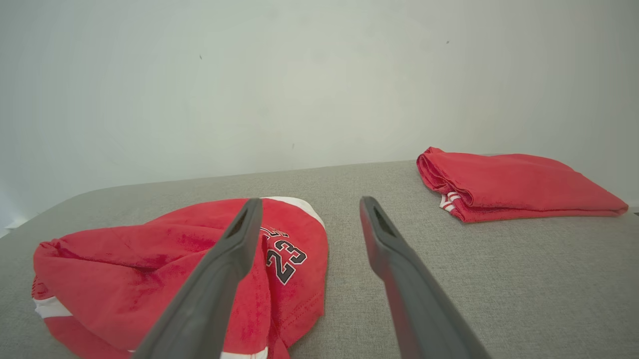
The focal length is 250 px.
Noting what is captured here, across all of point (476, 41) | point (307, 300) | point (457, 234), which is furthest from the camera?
point (476, 41)

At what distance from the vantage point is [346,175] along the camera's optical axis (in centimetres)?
44.0

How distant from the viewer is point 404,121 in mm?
616

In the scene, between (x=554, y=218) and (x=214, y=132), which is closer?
(x=554, y=218)

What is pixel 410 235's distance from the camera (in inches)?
10.90

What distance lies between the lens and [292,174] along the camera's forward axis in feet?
1.56

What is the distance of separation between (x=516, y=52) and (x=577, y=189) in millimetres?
408

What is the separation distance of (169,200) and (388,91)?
531mm

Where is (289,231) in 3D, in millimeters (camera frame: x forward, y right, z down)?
(254, -30, 35)

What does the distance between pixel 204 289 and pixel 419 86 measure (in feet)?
2.13

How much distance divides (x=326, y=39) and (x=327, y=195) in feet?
1.30

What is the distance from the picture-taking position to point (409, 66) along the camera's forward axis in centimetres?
55.7

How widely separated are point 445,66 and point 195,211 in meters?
0.60

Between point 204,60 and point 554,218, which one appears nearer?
point 554,218

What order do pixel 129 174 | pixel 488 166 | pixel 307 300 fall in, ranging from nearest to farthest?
pixel 307 300, pixel 488 166, pixel 129 174

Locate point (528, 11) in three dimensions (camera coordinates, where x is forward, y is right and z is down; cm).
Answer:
(48.0, 44.5, -39.4)

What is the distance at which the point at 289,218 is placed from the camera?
0.873 feet

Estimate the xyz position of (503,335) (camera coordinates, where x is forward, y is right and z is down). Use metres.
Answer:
(0.181, 0.144, 0.106)

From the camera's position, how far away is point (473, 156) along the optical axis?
361 millimetres

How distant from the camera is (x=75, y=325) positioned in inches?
8.49

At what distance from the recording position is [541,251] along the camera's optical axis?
0.24m

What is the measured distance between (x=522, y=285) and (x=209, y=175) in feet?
2.45

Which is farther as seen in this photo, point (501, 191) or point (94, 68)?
point (94, 68)
